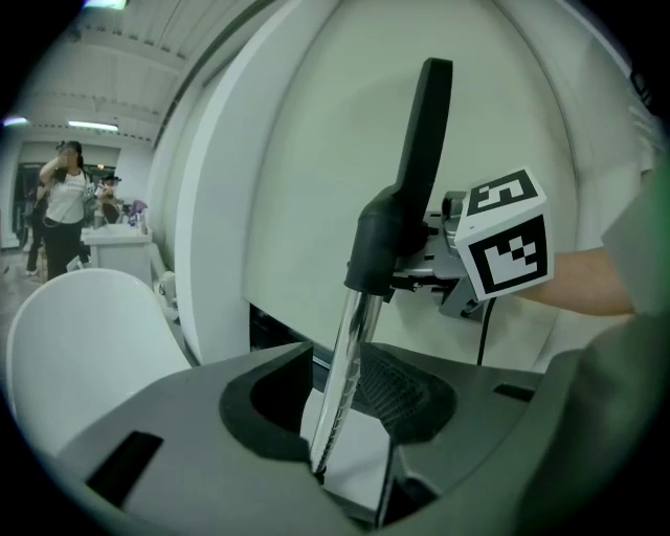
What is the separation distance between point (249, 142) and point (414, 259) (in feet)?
1.68

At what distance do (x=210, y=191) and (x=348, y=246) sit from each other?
0.37 meters

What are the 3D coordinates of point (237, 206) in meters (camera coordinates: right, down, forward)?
(-0.279, -0.167, 0.388)

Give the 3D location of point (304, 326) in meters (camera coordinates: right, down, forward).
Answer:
(-0.076, 0.143, 0.357)

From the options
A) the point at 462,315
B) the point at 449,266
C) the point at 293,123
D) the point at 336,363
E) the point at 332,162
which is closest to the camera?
the point at 449,266

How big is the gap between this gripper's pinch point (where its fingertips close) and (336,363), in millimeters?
43

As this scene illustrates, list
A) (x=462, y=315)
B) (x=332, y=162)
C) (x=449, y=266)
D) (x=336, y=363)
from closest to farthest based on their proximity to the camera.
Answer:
(x=449, y=266)
(x=336, y=363)
(x=462, y=315)
(x=332, y=162)

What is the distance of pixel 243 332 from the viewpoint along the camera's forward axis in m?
0.51

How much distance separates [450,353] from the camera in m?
0.22

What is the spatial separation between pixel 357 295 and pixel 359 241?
0.132 feet

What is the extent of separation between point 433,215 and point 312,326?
31.7cm

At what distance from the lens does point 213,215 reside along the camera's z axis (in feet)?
1.11

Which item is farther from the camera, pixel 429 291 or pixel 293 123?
pixel 293 123

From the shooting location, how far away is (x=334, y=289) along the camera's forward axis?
317 mm

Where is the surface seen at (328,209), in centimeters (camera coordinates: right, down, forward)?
(-1.6, -11.5, 31.3)

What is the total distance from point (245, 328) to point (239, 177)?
0.50 m

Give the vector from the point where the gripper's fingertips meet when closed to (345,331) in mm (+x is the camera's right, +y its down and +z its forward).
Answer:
(0, 1, 16)

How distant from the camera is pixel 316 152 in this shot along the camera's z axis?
31.7 centimetres

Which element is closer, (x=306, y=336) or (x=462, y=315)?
(x=462, y=315)

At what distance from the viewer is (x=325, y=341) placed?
1.093 feet

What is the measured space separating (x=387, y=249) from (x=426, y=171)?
7.0cm

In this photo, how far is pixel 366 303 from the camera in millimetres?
114

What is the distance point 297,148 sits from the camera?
339 millimetres

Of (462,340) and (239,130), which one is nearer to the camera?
(462,340)

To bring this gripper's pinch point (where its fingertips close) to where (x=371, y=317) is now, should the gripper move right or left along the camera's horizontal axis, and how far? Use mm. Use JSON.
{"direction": "right", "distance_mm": 19}

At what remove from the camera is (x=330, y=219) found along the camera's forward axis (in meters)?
0.31

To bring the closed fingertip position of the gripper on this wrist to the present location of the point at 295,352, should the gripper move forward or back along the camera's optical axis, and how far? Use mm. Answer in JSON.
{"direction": "back", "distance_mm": 18}
